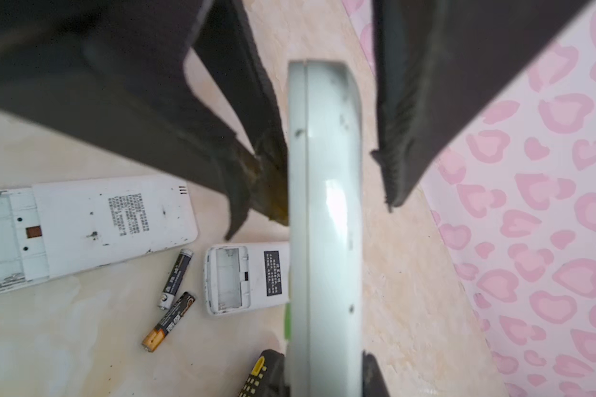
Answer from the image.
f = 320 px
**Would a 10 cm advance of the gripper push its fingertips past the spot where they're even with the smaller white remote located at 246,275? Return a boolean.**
False

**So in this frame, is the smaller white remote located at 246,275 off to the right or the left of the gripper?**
Left.

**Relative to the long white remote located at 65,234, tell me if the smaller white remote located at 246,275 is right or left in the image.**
Right.

